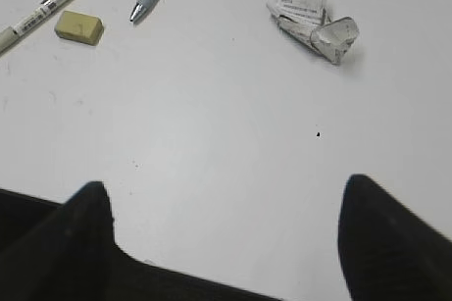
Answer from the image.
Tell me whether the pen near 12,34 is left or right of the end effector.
Left.
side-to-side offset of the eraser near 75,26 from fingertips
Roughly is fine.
Left by 12 cm.
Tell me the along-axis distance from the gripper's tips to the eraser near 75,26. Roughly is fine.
29 cm.
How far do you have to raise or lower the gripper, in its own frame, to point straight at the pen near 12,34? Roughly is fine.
Down by 3 cm.
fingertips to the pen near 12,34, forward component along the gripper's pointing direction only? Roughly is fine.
29 cm.
